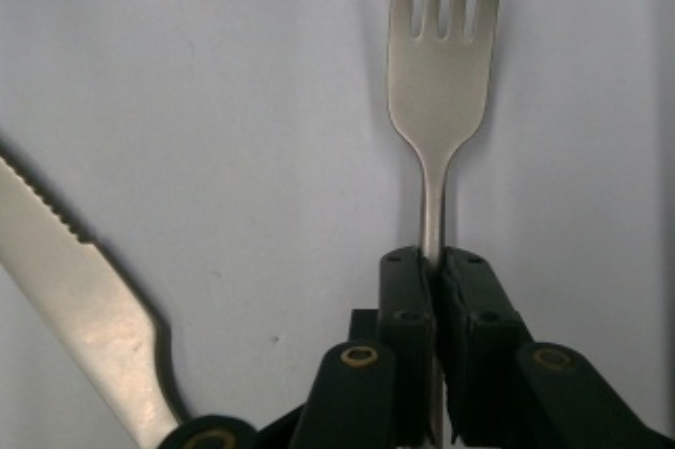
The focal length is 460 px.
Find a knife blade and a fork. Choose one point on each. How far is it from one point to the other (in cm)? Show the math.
Knife blade: pixel (84, 299), depth ≈ 10.7 cm
Fork: pixel (437, 65), depth ≈ 9.0 cm
Gap across the image ≈ 9.5 cm
Depth gap = 10.7 − 9.0 = 1.7 cm
Straight-line distance = √(gap across the image² + depth gap²) = √(9.5² + 1.7²) = 9.7 cm
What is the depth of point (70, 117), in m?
0.106
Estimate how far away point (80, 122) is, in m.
0.107
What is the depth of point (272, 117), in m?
0.109
